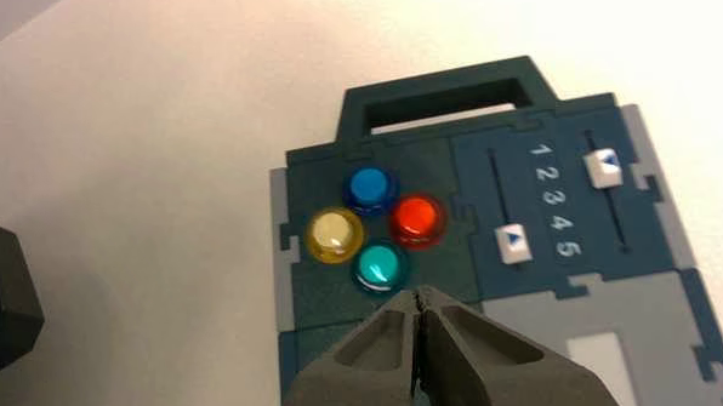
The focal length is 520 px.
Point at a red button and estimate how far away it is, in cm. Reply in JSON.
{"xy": [417, 215], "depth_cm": 27.8}
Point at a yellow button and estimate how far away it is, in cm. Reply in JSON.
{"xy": [335, 234], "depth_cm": 28.1}
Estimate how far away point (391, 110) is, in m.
0.326
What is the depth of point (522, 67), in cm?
31.3
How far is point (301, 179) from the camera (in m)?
0.306
